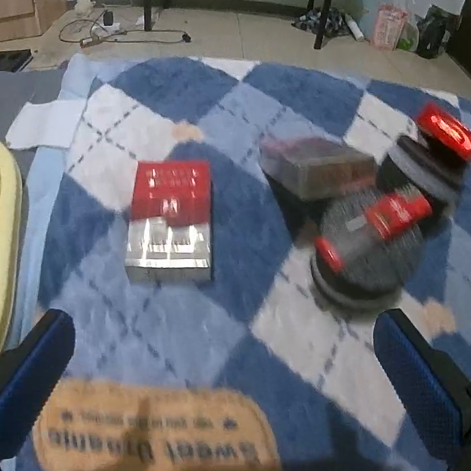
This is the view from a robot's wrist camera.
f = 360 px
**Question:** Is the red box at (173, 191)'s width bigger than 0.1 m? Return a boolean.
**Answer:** False

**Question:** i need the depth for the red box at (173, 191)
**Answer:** 0.25 m.

